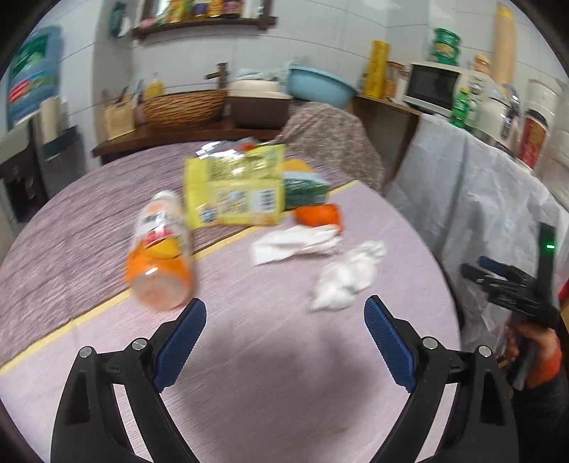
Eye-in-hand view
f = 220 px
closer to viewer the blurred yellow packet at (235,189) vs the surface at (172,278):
The surface at (172,278)
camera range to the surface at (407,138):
90.4 cm
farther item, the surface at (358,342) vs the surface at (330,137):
The surface at (330,137)
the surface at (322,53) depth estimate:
88.6 cm
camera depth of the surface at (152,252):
14.9 cm
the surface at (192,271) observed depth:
21.5 cm
